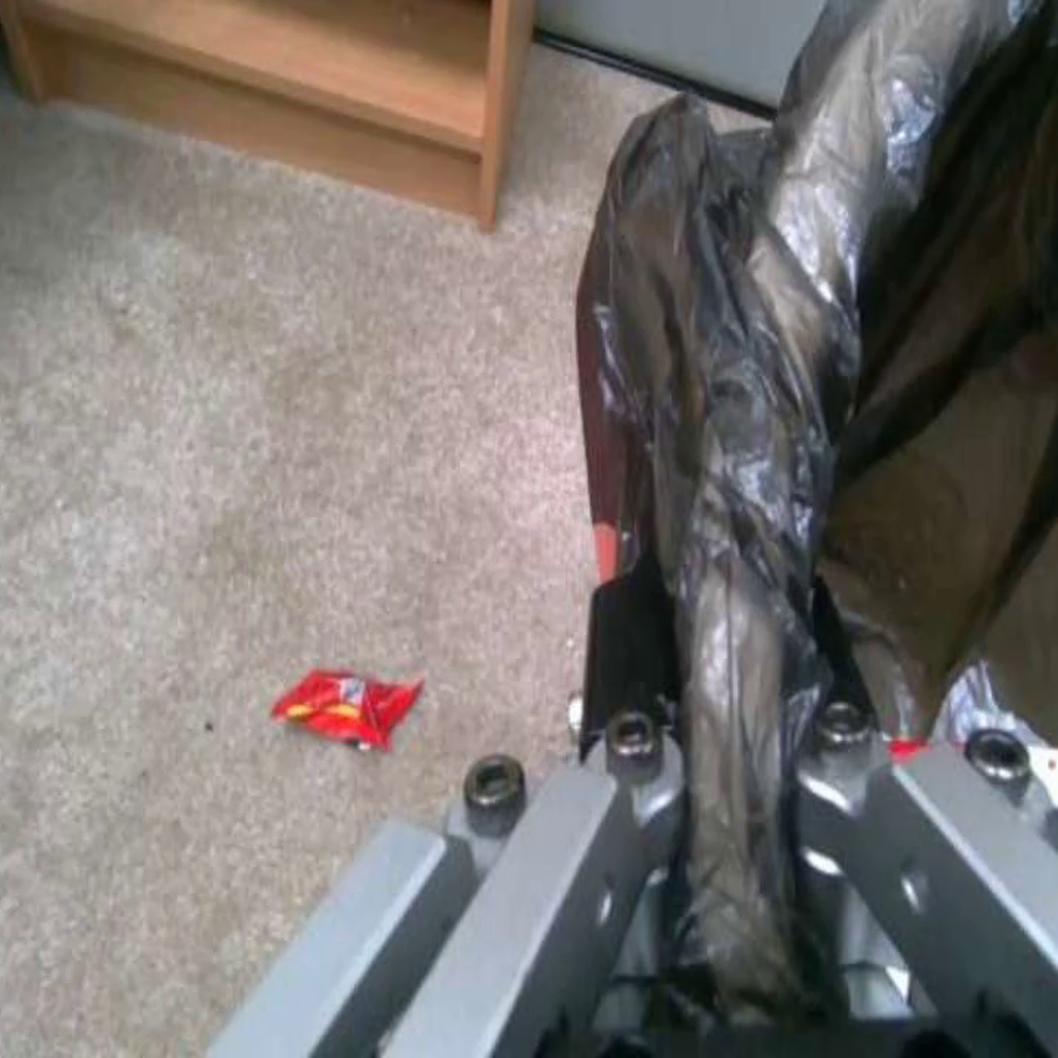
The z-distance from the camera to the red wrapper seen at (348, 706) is 43.0 cm.
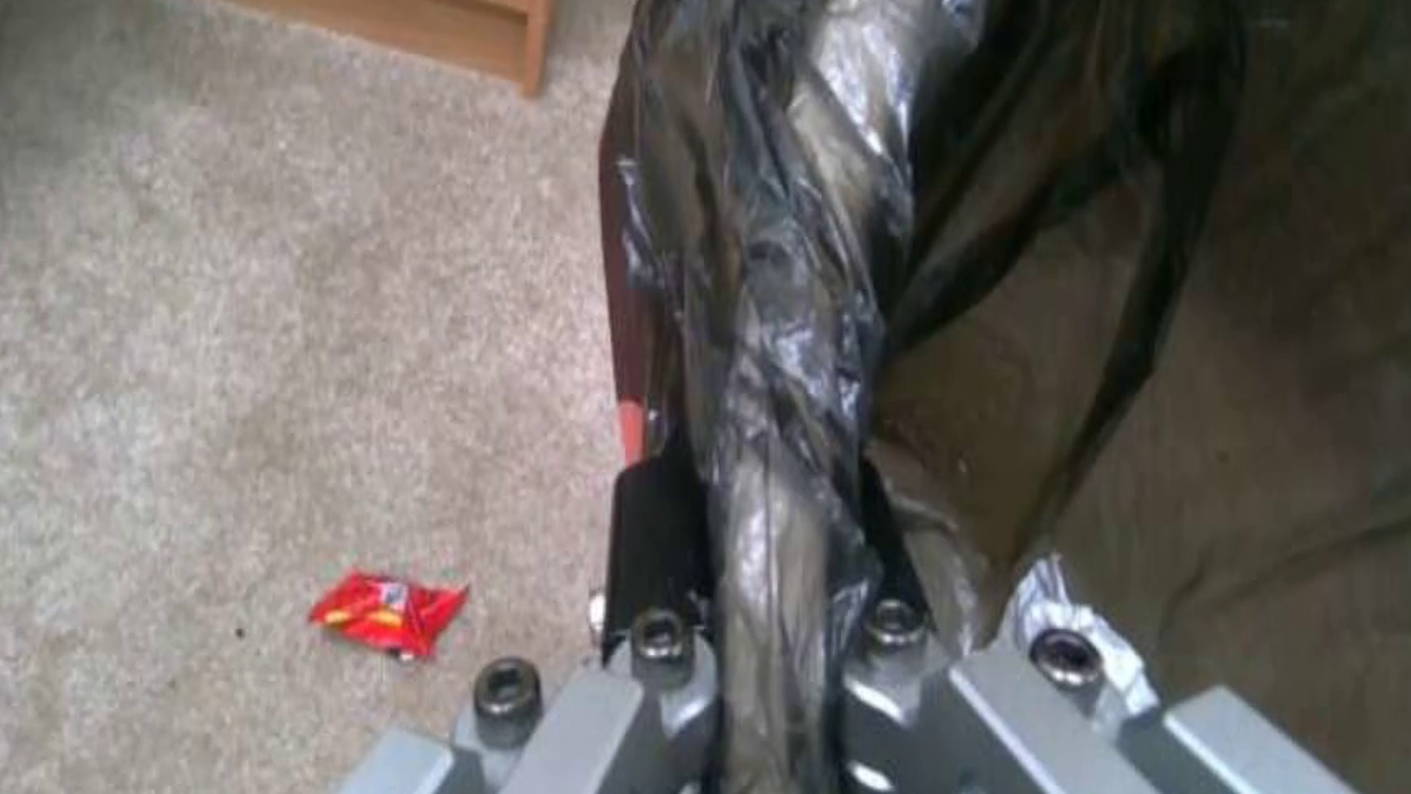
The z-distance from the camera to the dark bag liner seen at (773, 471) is 11.0 cm.
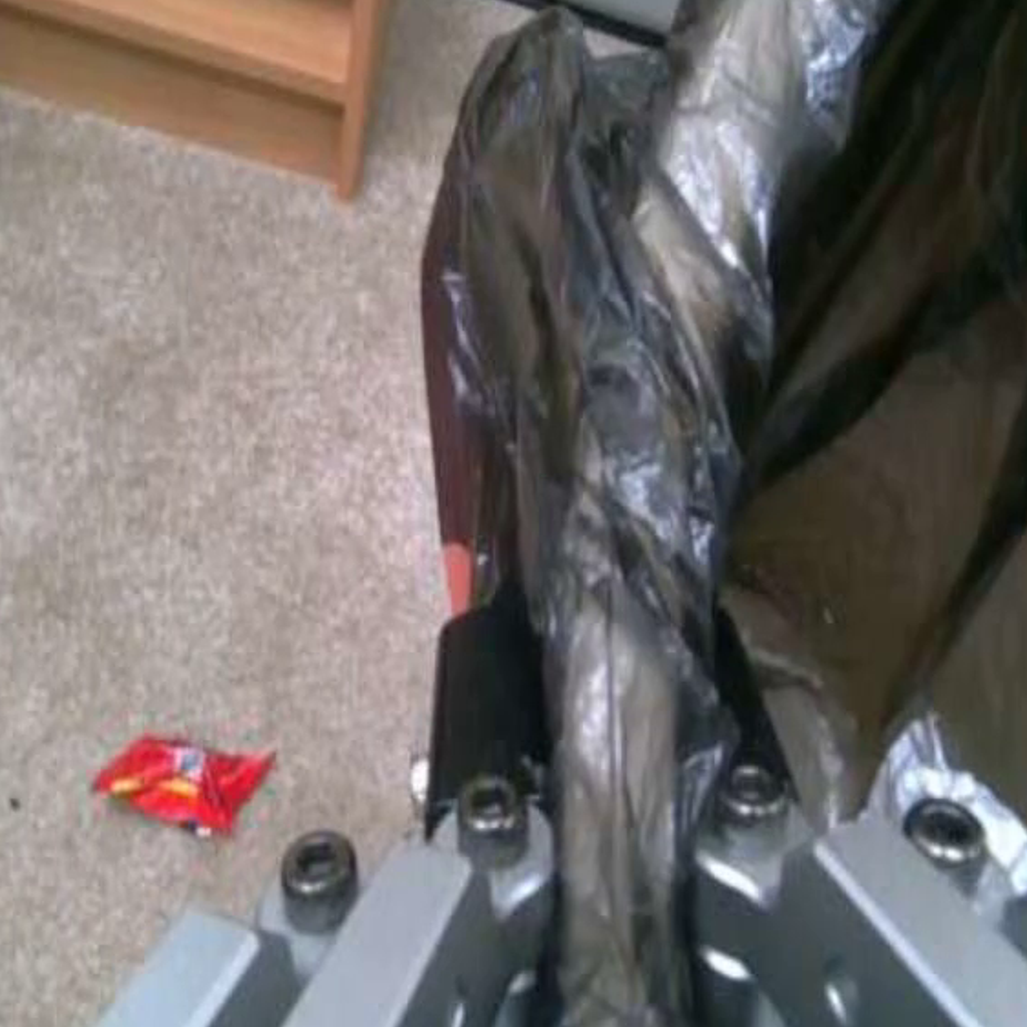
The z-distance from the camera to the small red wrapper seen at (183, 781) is 43.3 cm.
